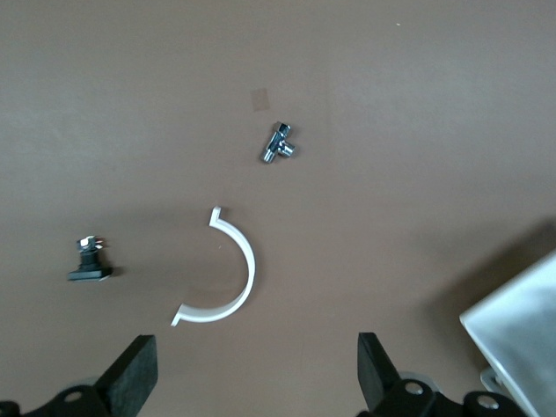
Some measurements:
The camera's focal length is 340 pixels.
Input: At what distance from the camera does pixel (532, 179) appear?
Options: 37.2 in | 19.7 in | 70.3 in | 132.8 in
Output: 19.7 in
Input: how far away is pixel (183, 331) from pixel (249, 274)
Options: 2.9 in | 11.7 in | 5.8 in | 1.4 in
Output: 5.8 in
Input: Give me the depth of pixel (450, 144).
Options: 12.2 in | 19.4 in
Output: 19.4 in
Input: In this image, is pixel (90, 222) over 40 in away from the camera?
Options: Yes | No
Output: No
